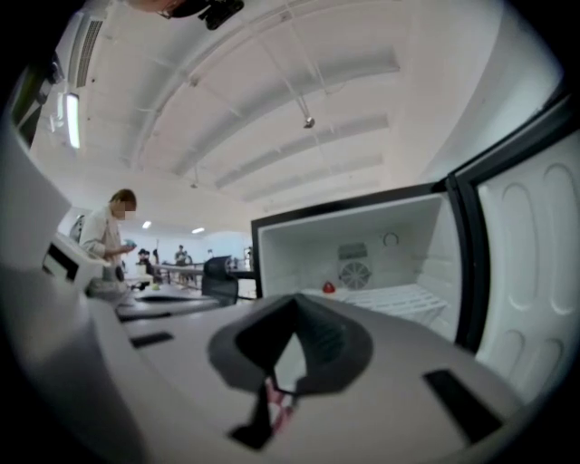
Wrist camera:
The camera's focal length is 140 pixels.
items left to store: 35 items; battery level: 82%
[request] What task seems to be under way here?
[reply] The gripper seems to be putting something into or taking something out of the open compartment.
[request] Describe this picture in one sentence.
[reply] A fisheye view from a gripper shows an open, nearly empty fridge or freezer compartment with a small red object inside, in a large white room with people in the background.
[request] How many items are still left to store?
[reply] There are 35 items left to store.
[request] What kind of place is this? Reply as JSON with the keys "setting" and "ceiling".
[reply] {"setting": "large indoor room", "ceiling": "white with curved beams"}
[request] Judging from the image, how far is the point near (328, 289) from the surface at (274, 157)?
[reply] ~3.56 m
